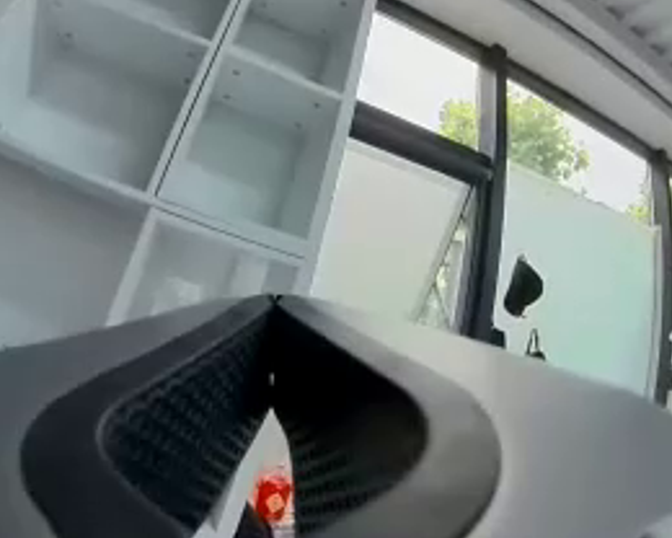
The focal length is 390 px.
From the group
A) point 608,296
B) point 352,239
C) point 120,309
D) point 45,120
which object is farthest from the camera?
point 608,296

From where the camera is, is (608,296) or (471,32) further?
(608,296)

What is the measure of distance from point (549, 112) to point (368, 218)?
1220mm

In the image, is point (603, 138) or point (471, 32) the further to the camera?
point (603, 138)

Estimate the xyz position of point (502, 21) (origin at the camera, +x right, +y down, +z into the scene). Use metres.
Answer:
(0.792, -1.025, 1.456)

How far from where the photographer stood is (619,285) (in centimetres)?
195.4

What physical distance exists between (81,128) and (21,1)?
0.312m

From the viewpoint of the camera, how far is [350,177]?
1.419 meters

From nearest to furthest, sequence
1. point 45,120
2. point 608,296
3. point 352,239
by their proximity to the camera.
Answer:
1. point 45,120
2. point 352,239
3. point 608,296

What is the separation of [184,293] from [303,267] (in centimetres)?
20.0

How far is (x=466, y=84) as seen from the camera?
1.640 m

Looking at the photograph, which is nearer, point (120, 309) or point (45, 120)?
point (120, 309)

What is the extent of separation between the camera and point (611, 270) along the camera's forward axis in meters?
1.932

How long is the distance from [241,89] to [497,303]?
52.00 inches

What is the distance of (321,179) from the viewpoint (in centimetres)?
69.9

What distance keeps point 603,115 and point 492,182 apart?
1114 mm

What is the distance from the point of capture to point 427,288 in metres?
1.565

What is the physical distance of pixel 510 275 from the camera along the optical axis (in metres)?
1.647

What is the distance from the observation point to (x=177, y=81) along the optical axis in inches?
30.11

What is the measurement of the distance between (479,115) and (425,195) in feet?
1.644

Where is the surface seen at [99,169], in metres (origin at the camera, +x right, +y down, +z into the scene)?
(-0.515, -0.186, 0.747)

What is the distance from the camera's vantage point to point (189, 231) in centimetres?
60.7

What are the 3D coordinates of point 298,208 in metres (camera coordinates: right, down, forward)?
(-0.074, -0.118, 0.783)
